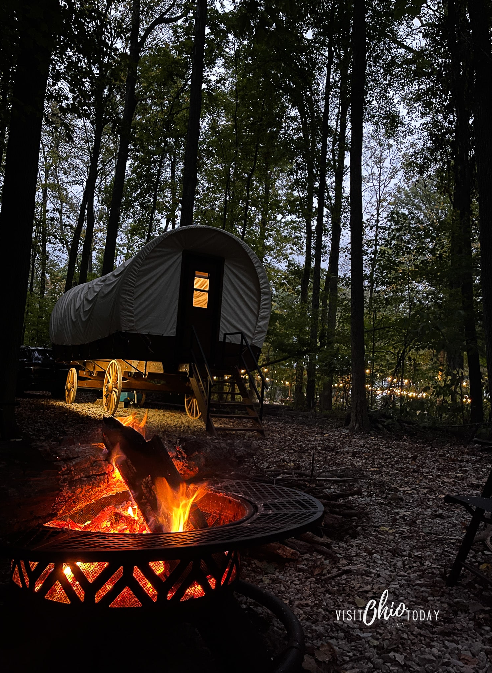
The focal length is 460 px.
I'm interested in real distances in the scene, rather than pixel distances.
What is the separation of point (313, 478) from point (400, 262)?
7.97 meters

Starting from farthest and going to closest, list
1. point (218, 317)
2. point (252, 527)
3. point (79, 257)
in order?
1. point (79, 257)
2. point (218, 317)
3. point (252, 527)

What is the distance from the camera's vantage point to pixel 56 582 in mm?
1682

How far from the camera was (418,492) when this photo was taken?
477 centimetres

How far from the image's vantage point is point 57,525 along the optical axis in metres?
2.03

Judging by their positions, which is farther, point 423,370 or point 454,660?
point 423,370

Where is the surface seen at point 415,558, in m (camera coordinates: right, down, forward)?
(1.16, 1.53, 3.15)

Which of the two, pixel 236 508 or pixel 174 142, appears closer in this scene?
pixel 236 508

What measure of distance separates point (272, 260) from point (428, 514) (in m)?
21.3

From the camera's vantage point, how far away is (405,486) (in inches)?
195

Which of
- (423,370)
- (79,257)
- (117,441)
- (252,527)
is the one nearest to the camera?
(252,527)

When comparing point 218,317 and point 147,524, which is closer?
point 147,524

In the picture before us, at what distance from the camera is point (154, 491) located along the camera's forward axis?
2.17m

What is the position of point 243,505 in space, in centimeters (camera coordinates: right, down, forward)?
(-1, 83, 226)

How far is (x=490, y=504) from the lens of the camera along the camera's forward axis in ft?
8.68

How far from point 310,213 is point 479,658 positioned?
1559cm

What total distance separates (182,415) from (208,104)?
12.5 m

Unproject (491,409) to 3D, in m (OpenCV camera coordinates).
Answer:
(3.98, 1.19, 7.44)

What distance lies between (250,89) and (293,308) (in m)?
8.01

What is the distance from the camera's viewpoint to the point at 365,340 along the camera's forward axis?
44.4 ft

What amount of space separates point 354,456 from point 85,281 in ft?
45.4

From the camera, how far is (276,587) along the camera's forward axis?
2724 mm

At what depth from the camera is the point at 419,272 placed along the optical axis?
1022 centimetres
